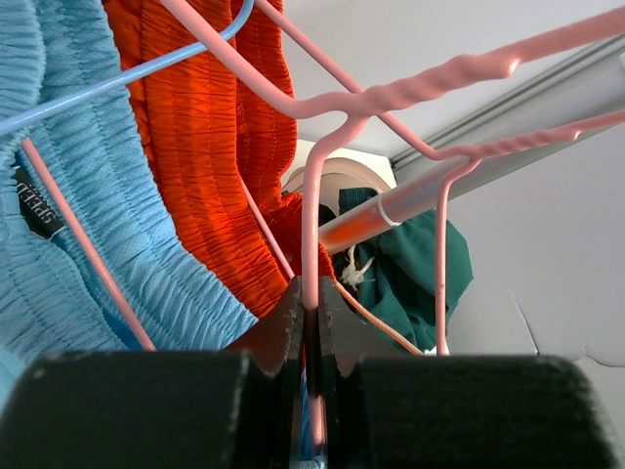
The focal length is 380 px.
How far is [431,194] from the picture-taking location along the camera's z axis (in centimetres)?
20.1

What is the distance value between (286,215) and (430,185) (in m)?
0.09

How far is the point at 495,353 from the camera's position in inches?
34.25

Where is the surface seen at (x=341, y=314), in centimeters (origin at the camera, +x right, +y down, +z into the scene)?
(0.8, 2.0, 10.1)

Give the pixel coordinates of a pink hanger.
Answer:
[391,98]

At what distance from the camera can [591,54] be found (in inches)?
28.81

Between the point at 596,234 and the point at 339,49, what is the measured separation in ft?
2.03

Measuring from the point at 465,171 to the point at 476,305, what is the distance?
811 millimetres

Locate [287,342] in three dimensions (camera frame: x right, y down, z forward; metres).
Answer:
(-0.005, 0.022, 0.082)

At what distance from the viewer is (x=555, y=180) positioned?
78.7 centimetres

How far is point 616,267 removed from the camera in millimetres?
712

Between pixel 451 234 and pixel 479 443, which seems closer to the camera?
pixel 479 443

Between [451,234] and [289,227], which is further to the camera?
[451,234]

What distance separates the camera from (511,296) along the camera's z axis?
849mm

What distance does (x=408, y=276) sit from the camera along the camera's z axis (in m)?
0.50

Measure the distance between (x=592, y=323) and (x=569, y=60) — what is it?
1.747ft

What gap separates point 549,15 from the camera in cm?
59.2
